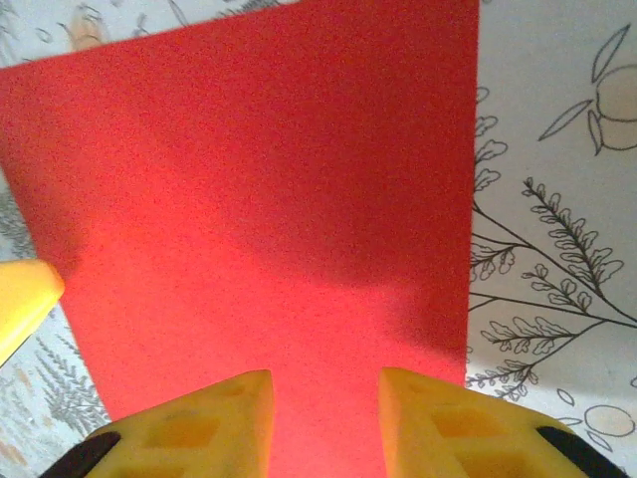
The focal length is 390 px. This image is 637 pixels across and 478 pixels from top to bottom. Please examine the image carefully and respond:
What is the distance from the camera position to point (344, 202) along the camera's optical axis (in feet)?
0.31

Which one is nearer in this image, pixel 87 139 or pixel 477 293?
pixel 477 293

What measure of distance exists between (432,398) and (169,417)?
4.8 centimetres

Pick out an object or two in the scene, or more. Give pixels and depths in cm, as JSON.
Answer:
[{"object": "sheet", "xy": [270, 190], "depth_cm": 10.3}]

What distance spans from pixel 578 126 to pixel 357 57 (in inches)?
1.70

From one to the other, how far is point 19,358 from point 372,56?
0.31 meters

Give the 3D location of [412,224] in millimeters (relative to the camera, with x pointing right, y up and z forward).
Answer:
(21, 3, 88)

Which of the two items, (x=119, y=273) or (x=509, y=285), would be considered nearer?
(x=509, y=285)

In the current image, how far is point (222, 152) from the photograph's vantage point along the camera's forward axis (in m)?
0.11

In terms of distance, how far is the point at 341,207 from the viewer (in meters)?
0.10

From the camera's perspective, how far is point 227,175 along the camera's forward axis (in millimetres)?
108

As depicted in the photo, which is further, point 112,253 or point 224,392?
point 112,253

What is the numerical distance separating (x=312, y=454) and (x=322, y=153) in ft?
0.37

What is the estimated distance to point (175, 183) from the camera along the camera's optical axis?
0.12m

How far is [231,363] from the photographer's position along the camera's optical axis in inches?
5.68

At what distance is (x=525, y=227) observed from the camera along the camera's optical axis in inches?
3.07

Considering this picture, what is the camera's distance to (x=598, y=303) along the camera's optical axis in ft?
0.25

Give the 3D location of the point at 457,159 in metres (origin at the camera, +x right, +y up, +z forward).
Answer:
(0.027, 0.016, 0.078)
